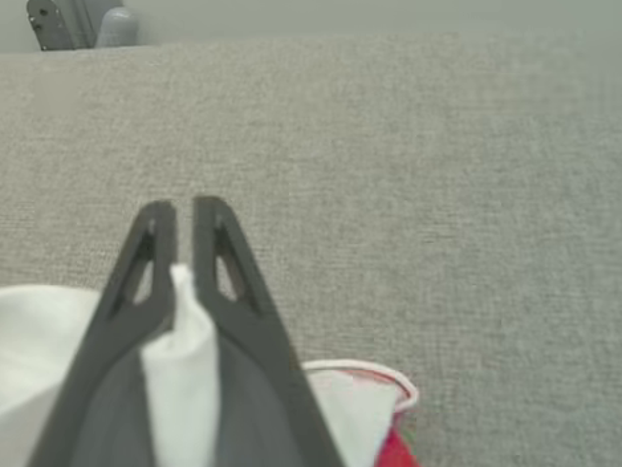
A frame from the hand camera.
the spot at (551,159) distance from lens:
27cm
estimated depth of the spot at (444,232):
24cm
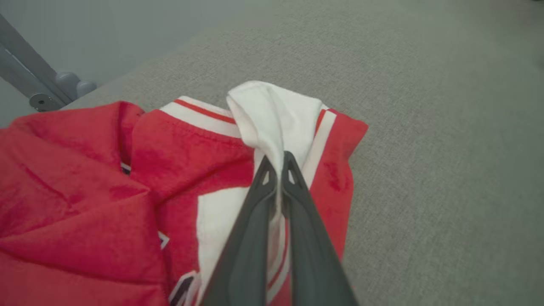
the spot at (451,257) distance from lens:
13cm
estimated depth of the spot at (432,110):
20cm
